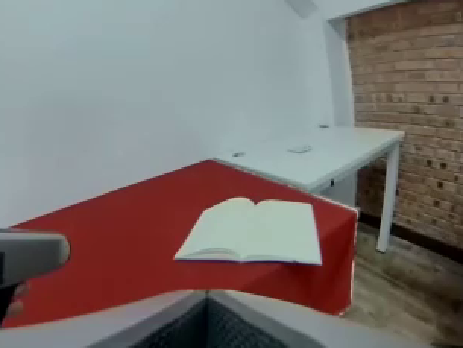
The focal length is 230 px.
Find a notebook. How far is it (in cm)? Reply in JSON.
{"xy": [257, 228], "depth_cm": 49.6}
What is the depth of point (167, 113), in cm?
104.6
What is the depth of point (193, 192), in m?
0.814
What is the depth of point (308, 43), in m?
1.259
